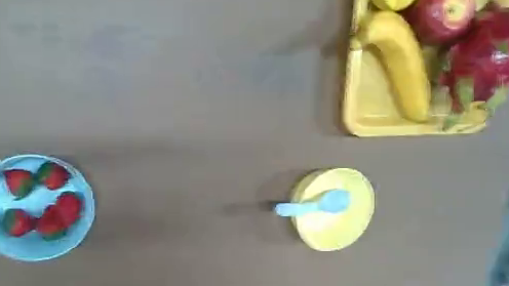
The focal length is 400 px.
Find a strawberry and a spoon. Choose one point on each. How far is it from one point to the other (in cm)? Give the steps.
Strawberry: pixel (17, 221), depth: about 42.4 cm
Spoon: pixel (333, 201), depth: about 55.2 cm
Difference across the image: about 37.8 cm
Depth difference = 55.2 - 42.4 = 12.8 cm
Total distance = sqrt(difference across the image^2 + depth difference^2) = sqrt(37.8^2 + 12.8^2) = 39.9 cm
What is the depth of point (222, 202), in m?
0.539
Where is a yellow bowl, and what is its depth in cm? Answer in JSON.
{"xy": [327, 232], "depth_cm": 57.5}
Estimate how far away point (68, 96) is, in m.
0.445
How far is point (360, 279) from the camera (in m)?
0.656
